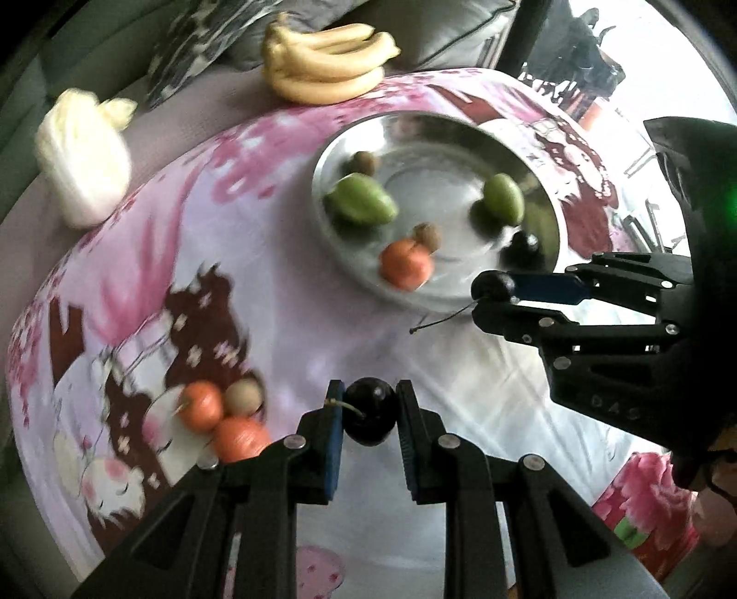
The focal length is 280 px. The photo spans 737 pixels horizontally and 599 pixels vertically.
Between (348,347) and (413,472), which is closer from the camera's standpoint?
(413,472)

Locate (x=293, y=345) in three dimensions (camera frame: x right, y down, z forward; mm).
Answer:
(-54, 21, 201)

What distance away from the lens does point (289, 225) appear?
22.5cm

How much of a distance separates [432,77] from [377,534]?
58.8cm

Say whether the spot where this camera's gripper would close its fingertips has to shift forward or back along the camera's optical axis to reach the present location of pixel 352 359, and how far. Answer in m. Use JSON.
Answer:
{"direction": "forward", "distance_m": 0.070}

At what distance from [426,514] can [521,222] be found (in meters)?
0.282

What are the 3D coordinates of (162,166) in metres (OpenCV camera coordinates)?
(-0.269, -0.198, 0.259)

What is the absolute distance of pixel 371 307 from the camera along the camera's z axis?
0.211 m

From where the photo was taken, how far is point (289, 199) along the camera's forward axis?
23.2 cm

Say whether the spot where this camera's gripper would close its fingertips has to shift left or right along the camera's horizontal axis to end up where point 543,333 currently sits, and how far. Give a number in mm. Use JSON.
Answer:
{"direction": "right", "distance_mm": 78}

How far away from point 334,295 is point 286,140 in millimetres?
191

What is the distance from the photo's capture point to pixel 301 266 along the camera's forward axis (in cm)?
21.6

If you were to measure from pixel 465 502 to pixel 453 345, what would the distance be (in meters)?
0.162

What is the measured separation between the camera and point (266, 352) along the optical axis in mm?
198

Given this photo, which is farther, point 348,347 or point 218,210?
point 218,210

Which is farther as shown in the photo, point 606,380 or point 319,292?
point 319,292

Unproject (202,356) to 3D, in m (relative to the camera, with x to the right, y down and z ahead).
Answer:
(-0.129, 0.031, 0.193)

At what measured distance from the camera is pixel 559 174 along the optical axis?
0.282m

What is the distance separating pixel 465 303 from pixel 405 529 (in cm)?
18.1

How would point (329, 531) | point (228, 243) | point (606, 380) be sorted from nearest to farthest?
point (606, 380) < point (329, 531) < point (228, 243)

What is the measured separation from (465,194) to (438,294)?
0.400 ft

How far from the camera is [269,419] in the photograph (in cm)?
18.7

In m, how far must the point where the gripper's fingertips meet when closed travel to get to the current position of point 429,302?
0.082

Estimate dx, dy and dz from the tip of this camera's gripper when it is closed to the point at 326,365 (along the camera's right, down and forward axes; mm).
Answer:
(-29, 0, 68)

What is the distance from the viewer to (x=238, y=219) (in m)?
0.223

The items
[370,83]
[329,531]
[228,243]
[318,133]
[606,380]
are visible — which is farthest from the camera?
[370,83]

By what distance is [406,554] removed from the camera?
0.522ft
